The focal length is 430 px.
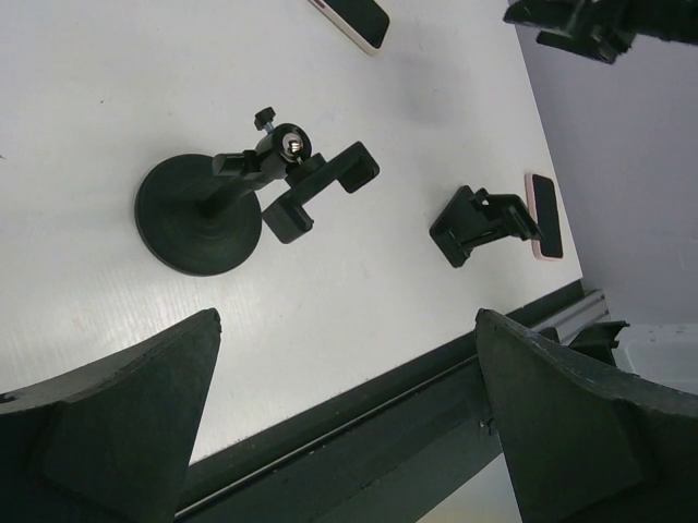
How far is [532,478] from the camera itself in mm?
102

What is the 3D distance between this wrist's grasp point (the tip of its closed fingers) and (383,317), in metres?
0.353

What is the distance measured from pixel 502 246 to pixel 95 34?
1.849 ft

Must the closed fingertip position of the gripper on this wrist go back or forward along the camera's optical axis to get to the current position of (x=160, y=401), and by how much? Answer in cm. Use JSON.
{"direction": "back", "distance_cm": 4.6}

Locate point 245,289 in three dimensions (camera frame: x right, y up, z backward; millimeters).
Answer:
(-100, -20, -406)

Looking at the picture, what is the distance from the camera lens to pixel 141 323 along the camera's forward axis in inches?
13.72

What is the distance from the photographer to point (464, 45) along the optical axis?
68.5 cm

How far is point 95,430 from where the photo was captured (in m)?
0.078

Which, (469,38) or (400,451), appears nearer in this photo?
(400,451)

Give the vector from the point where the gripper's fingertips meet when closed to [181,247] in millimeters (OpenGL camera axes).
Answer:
(-144, 35, -215)

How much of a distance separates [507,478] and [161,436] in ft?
1.938

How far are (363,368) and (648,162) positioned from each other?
24.60 inches

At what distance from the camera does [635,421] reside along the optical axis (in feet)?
0.212

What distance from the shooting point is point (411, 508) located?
0.472 metres

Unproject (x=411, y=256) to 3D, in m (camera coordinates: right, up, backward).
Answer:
(0.076, 0.015, -0.541)

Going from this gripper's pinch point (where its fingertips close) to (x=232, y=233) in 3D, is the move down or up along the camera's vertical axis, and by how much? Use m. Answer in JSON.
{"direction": "up", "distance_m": 0.049}

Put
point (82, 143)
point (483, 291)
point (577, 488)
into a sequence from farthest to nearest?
1. point (483, 291)
2. point (82, 143)
3. point (577, 488)

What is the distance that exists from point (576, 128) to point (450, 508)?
69.3cm

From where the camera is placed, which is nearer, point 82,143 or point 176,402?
point 176,402

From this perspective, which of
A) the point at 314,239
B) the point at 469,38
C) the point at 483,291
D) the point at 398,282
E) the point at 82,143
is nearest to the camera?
the point at 82,143

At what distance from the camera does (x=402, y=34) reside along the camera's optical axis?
1.962ft

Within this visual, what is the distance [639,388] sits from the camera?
0.259 ft

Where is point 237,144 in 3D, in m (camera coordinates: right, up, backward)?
(-0.114, 0.123, -0.423)

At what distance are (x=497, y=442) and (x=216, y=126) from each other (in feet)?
1.708

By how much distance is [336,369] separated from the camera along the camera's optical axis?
0.450 metres

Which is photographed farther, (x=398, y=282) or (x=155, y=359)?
(x=398, y=282)

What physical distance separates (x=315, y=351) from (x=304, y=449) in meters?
0.095
